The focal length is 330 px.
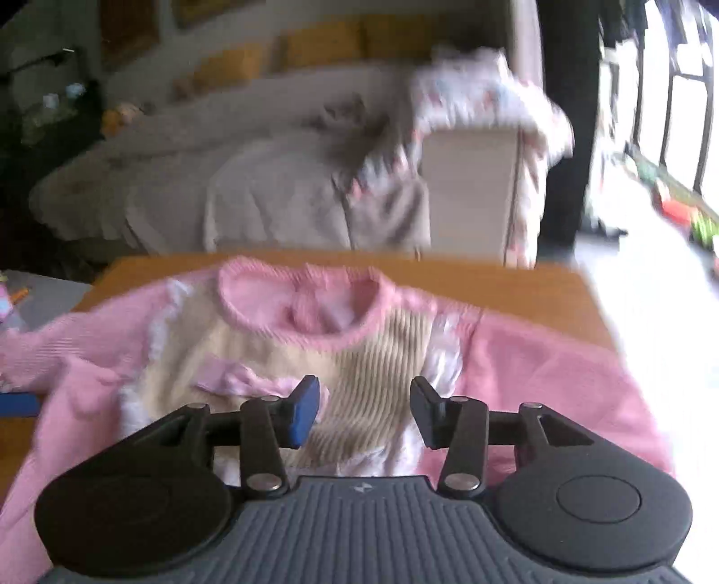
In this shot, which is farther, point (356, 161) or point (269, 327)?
point (356, 161)

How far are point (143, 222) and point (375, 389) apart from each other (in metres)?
1.28

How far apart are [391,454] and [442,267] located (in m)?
0.20

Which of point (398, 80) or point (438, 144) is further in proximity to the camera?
point (398, 80)

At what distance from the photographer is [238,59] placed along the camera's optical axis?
128.4cm

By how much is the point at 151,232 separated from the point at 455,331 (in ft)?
4.13

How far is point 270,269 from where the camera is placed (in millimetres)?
279

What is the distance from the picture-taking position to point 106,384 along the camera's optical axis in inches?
8.04

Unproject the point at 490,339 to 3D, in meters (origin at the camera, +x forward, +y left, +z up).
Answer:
(0.224, -0.090, -0.024)

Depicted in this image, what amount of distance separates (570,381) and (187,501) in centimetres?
23.3

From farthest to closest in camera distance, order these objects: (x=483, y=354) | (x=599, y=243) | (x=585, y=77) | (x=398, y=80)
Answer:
(x=599, y=243)
(x=398, y=80)
(x=585, y=77)
(x=483, y=354)

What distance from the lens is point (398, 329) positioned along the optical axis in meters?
0.23

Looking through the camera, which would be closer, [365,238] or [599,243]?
[365,238]

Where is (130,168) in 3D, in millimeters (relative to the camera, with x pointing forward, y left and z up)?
(1370, 1258, 740)

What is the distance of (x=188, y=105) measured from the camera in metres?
1.41

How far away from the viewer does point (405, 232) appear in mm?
800

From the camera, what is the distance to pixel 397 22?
103.2cm

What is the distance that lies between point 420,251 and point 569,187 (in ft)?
2.46

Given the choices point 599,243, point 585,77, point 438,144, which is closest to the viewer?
point 438,144

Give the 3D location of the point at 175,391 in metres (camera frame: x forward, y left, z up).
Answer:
(0.192, 0.125, -0.057)

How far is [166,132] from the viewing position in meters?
1.50

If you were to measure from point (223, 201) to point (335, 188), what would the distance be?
363 millimetres

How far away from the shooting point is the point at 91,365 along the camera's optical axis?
203 mm
